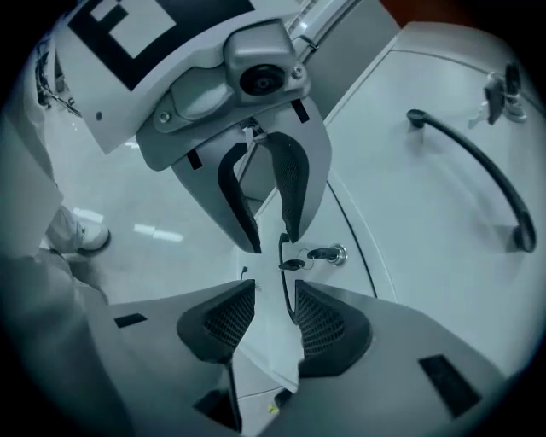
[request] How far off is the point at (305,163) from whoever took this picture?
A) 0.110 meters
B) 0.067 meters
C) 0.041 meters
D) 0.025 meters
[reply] A
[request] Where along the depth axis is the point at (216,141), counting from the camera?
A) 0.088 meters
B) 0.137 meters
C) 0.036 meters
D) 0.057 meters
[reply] A
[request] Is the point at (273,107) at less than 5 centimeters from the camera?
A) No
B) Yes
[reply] A
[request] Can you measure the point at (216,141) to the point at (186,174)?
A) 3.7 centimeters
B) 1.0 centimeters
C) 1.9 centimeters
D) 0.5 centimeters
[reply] A
